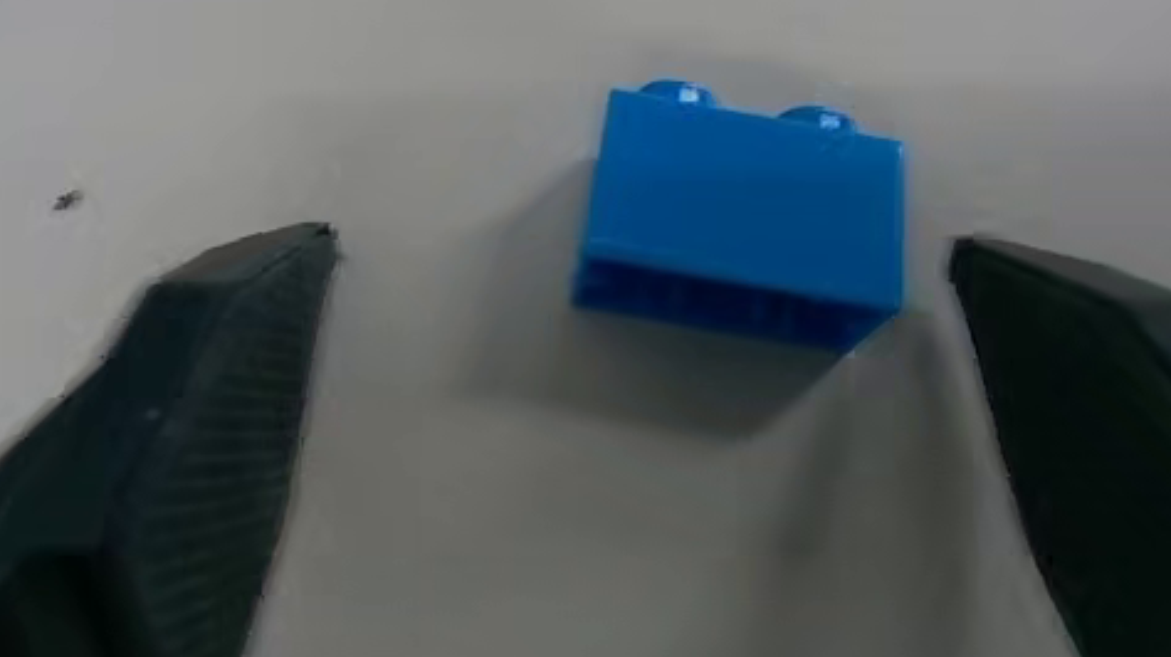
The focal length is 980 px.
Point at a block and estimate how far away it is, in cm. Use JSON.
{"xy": [744, 221], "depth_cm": 9.4}
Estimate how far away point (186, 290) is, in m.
0.074
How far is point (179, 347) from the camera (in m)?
0.068
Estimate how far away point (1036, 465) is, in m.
0.082
